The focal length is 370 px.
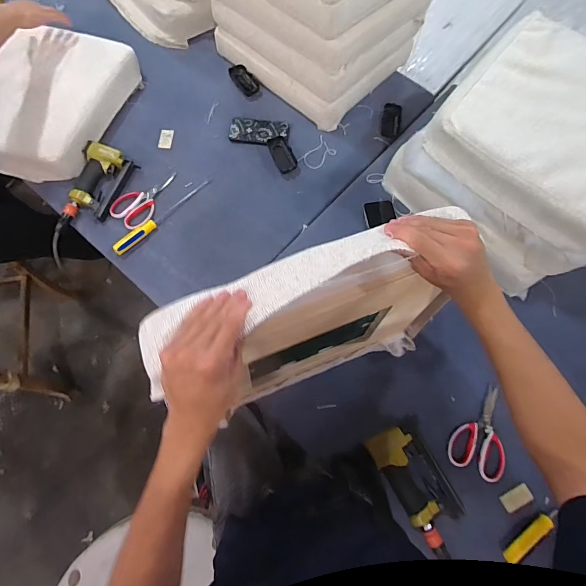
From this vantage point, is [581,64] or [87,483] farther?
[87,483]

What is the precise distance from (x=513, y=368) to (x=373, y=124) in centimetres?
88.3

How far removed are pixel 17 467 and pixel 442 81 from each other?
2.19m

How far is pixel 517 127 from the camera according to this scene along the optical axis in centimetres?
76.3

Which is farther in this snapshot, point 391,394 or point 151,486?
point 391,394

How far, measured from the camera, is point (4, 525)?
136.2cm

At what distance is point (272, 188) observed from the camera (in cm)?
99.1

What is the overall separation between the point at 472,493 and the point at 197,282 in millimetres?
743

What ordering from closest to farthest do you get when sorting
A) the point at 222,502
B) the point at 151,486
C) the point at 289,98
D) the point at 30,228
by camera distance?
1. the point at 151,486
2. the point at 222,502
3. the point at 289,98
4. the point at 30,228

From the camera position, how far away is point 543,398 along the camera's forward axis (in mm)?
405

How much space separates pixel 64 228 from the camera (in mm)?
918

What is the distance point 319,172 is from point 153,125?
0.48 m

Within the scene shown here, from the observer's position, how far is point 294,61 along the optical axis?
0.98 meters

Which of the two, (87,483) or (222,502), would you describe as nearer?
(222,502)

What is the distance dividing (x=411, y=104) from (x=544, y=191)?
1.882 feet

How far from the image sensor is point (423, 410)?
2.570 feet

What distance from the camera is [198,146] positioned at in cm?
102.8

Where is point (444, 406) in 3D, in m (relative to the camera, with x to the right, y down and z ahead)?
(0.324, 0.241, 0.789)

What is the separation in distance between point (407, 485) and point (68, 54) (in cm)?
134.1

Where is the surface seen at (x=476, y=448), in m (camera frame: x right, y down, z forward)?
(0.377, 0.318, 0.758)

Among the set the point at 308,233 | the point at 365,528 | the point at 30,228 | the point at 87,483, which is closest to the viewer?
the point at 365,528

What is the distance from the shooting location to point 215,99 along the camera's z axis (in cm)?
107.2

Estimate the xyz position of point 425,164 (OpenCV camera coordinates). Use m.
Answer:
(0.308, -0.298, 0.857)
